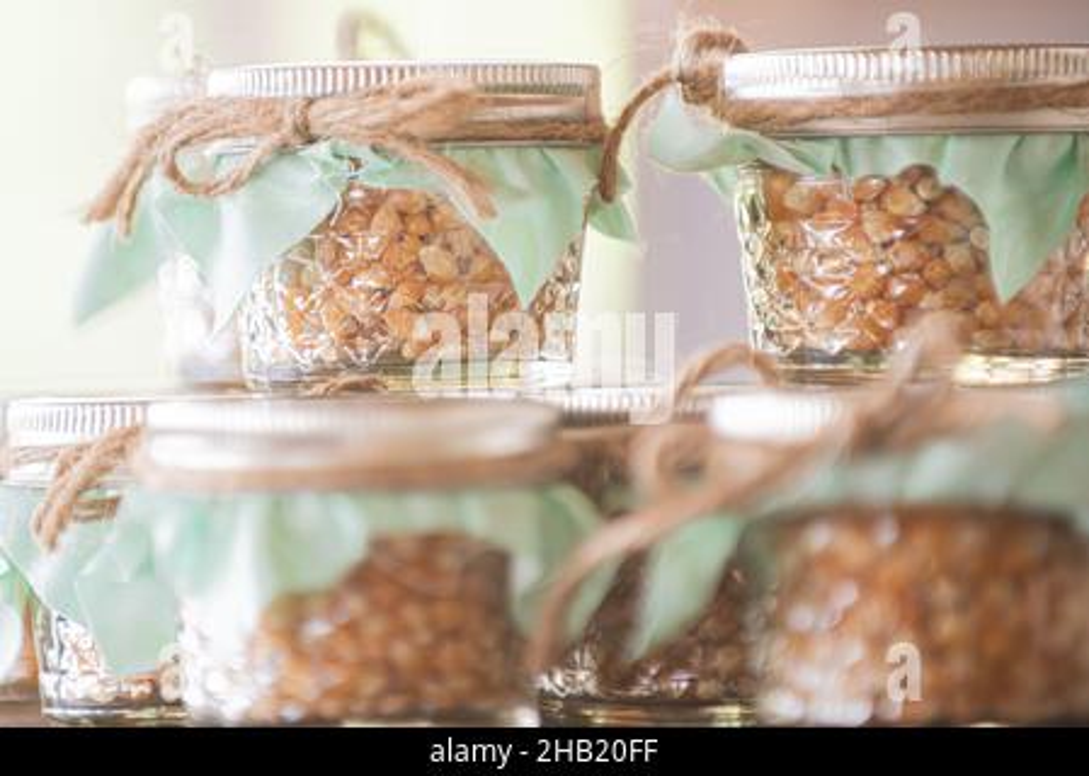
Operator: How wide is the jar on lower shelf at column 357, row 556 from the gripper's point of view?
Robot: 7.7cm
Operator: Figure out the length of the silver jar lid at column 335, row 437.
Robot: 7.1cm
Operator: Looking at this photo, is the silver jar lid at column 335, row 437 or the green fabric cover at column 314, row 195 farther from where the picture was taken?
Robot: the green fabric cover
